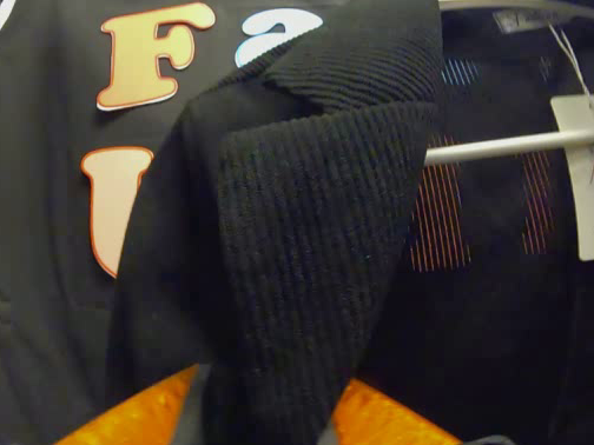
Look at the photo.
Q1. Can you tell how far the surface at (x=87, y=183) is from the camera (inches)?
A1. 27.2 in

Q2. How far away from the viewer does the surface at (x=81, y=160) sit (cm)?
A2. 69.2 cm

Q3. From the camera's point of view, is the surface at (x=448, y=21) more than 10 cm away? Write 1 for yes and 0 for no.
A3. 1

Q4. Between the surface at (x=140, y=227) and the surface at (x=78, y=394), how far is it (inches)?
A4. 28.7 in

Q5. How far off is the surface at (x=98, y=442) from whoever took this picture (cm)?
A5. 7.6 cm

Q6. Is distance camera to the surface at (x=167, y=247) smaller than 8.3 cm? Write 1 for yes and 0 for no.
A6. 0

